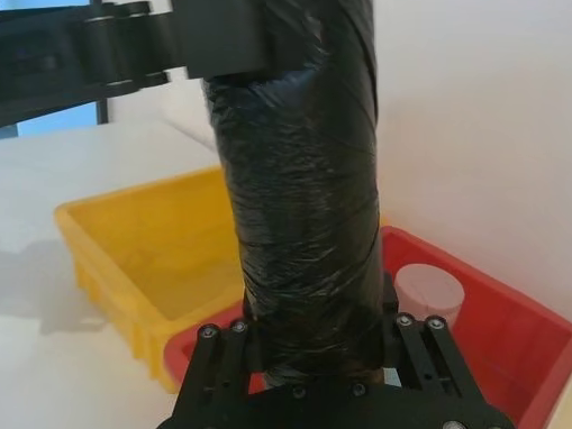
<question>Compute the depth of pixel (266, 191) in camera coordinates. In mm, please. Leave out the unit.</question>
<answer>118</answer>
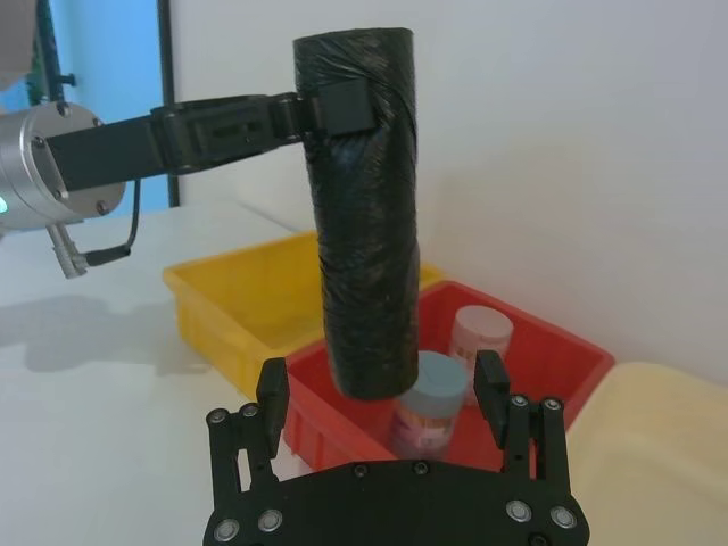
<question>Compute the depth of pixel (59, 322) in camera coordinates. In mm, please. Leave out the unit.</question>
<answer>438</answer>
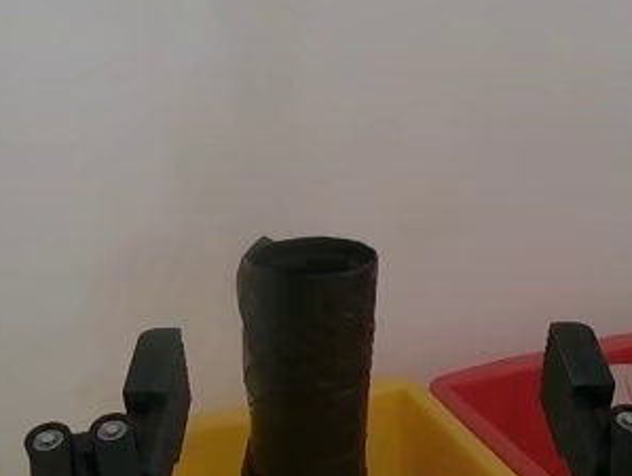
<question>Compute the depth of pixel (64, 288) in camera coordinates. In mm, please. Leave out the unit.</question>
<answer>384</answer>
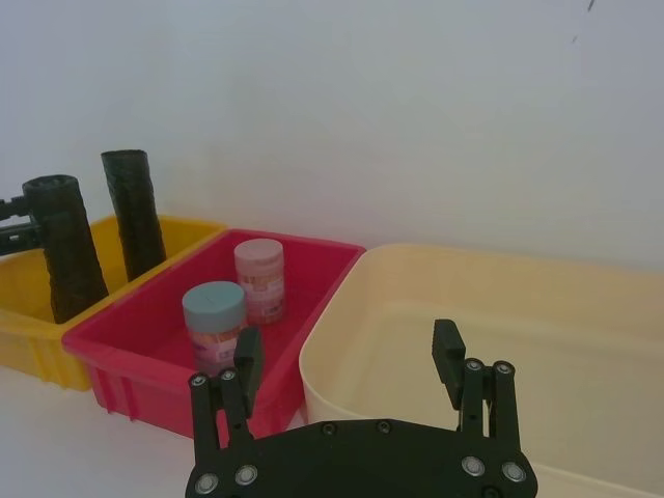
<question>Compute the depth of pixel (441, 25) in camera coordinates. In mm, please. Leave out the unit.</question>
<answer>376</answer>
